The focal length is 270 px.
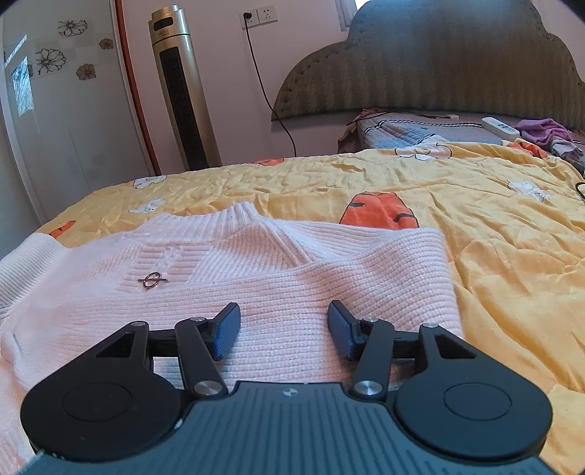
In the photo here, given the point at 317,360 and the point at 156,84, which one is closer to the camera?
the point at 317,360

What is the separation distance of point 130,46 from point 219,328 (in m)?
1.659

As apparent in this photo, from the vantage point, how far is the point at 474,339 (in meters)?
0.116

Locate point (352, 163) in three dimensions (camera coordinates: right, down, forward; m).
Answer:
(0.099, -0.129, 0.405)

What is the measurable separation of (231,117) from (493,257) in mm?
1256

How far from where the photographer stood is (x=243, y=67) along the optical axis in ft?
3.397

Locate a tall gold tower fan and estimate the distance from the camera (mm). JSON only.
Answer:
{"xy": [182, 91], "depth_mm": 714}

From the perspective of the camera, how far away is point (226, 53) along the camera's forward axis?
100.0 cm

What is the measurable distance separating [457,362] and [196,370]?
71 mm

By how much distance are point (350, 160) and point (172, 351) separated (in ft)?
1.340

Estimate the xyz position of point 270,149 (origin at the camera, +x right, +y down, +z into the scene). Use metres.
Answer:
(-0.091, -0.457, 1.232)

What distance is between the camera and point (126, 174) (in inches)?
46.33

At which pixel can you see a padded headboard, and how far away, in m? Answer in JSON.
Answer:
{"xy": [438, 65], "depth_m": 0.856}

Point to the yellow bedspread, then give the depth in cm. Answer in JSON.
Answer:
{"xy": [493, 227], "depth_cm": 20.5}

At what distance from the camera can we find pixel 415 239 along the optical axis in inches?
6.53

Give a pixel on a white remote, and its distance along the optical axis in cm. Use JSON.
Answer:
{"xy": [501, 127], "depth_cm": 60.9}

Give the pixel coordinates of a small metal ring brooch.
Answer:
(151,280)

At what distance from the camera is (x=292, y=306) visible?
0.548 feet

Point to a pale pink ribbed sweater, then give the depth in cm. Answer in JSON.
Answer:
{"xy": [255, 277], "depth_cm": 19.7}

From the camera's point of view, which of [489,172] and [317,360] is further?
[489,172]

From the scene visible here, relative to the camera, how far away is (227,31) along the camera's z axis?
0.941 m

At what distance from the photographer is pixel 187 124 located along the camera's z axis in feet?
2.541
